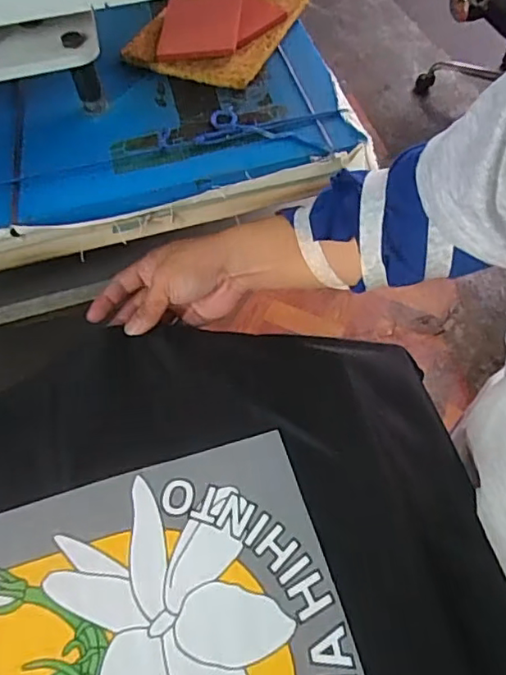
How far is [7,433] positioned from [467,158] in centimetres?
40.9

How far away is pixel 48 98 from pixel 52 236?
0.466ft

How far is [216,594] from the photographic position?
417mm

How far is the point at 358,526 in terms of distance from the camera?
1.468 ft

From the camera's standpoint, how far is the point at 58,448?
1.534 ft

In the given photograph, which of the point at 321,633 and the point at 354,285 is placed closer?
the point at 321,633

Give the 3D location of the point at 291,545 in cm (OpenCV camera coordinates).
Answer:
(2.8, 14.6, 42.9)

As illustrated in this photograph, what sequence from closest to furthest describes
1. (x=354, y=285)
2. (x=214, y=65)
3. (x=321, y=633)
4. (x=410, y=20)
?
(x=321, y=633) → (x=354, y=285) → (x=214, y=65) → (x=410, y=20)

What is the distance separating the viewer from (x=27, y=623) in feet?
1.372

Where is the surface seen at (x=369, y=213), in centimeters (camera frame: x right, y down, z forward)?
(8.7, -9.4, 40.5)

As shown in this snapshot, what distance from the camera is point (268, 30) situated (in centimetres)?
52.7

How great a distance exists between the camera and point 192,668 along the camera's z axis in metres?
0.397

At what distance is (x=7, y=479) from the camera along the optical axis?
46.3 centimetres

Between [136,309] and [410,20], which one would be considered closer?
[136,309]

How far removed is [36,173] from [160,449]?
0.249 m

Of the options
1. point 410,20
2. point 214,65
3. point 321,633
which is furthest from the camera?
point 410,20

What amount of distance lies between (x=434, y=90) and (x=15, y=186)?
207.3 cm

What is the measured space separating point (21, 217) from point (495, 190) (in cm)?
35.2

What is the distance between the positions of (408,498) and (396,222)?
21.4 cm

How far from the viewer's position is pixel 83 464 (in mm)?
462

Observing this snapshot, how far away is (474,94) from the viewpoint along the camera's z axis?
2128mm

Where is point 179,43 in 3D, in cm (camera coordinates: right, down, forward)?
(-7.3, -28.7, 51.2)
